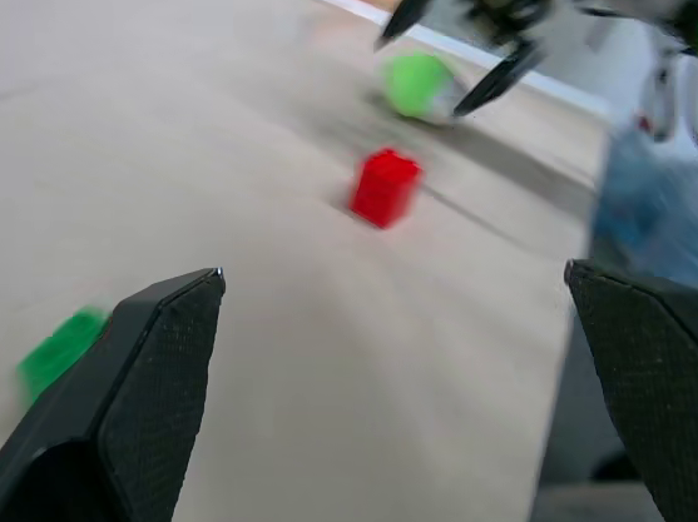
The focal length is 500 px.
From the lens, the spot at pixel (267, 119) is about 0.397 m away.
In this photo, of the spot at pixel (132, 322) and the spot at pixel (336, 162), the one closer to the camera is the spot at pixel (132, 322).
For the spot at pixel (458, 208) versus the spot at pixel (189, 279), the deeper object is the spot at pixel (458, 208).
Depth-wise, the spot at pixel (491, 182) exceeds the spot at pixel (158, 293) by 0.328 m.
